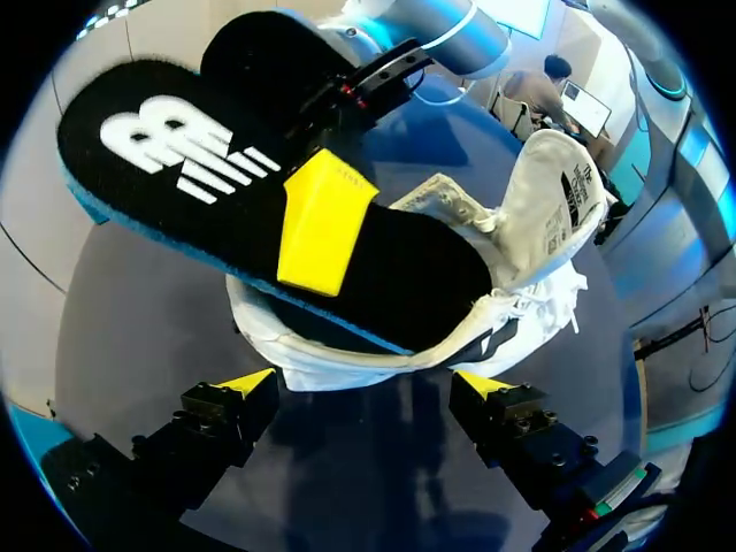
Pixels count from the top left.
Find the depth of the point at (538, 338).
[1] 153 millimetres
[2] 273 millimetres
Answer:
1
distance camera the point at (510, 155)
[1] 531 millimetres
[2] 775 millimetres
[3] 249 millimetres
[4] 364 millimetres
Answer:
4
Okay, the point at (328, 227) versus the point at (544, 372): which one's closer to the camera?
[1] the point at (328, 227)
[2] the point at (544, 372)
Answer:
1
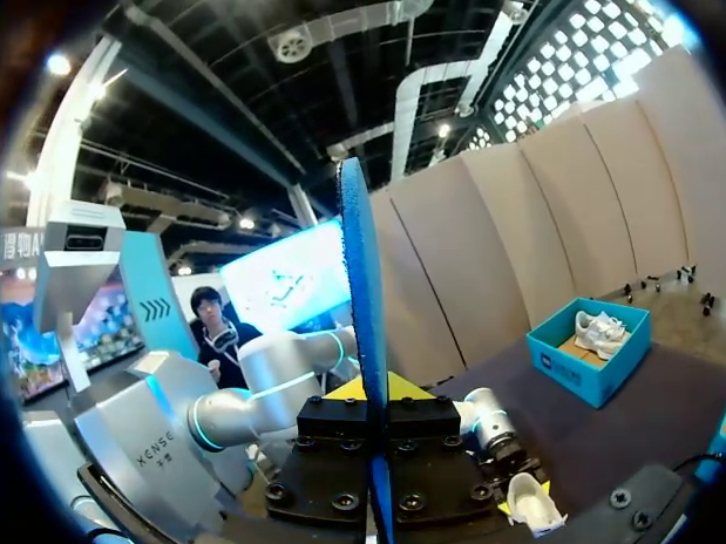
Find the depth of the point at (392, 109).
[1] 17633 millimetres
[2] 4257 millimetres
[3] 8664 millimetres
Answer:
2
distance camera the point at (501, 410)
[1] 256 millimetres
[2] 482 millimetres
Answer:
2
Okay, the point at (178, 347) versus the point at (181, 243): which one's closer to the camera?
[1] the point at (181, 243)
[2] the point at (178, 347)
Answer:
2
